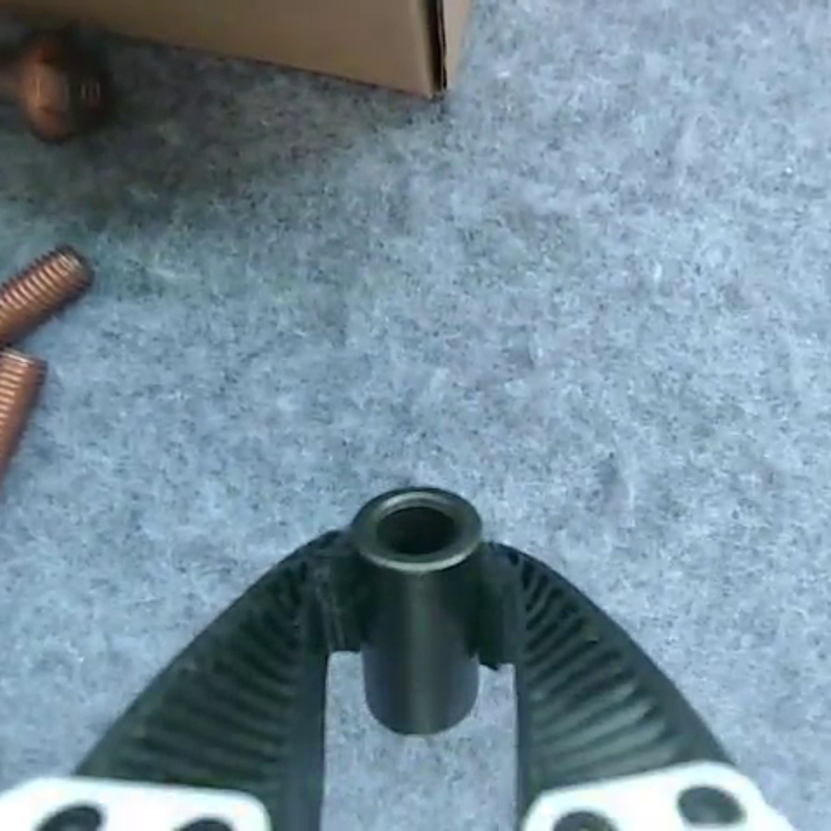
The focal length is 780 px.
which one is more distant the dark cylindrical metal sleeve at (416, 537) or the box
The box
